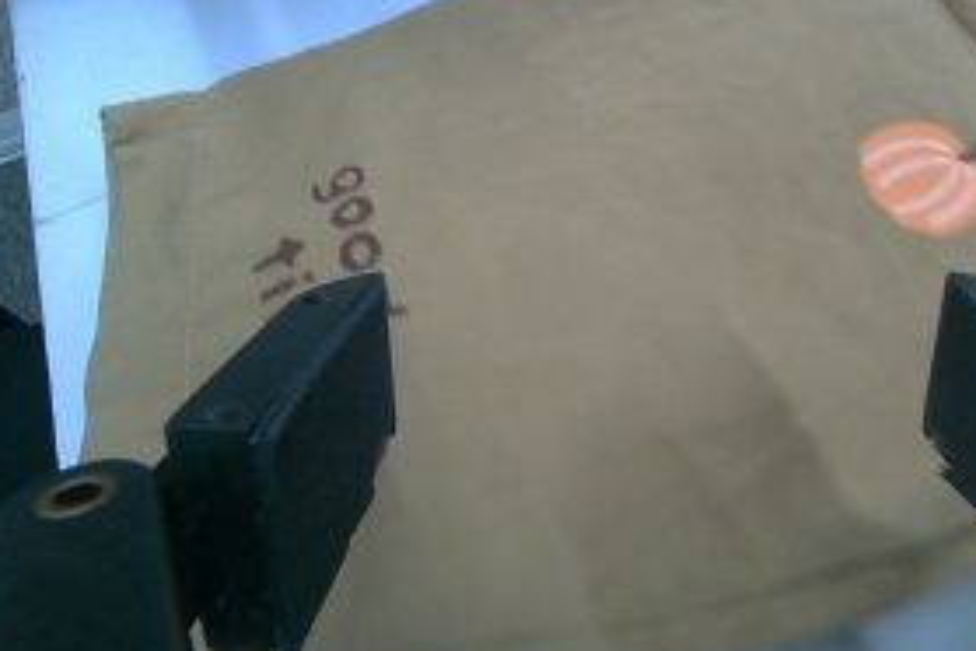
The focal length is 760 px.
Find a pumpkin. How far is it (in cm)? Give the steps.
Location: (921, 176)
Endpoints: (878, 130), (970, 221)
Span in the image = sqrt((970 - 878)**2 + (221 - 130)**2) = 129 px
Physical span ~ 2.8 cm
Distance = focal length * physical span / span in the image = 760 * 2.8 / 129 = 16.5 cm
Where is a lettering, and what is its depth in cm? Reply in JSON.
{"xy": [365, 253], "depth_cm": 16.3}
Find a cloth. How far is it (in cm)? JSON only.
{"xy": [638, 208], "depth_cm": 16.5}
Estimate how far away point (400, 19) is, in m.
0.20
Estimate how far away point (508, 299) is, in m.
0.16
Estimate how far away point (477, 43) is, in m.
0.19
